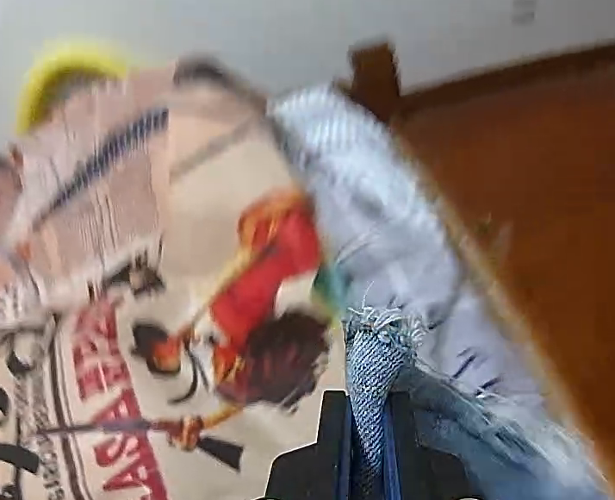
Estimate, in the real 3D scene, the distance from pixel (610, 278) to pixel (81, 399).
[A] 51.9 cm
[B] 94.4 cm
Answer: B
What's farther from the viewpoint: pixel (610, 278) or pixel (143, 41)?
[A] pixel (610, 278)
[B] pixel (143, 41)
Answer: B
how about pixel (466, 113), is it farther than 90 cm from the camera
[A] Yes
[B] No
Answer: A
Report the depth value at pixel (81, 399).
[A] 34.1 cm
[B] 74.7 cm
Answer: A
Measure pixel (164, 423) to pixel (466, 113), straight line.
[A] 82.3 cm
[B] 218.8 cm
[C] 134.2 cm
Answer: C
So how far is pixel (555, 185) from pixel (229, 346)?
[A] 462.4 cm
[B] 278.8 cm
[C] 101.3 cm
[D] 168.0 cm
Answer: C
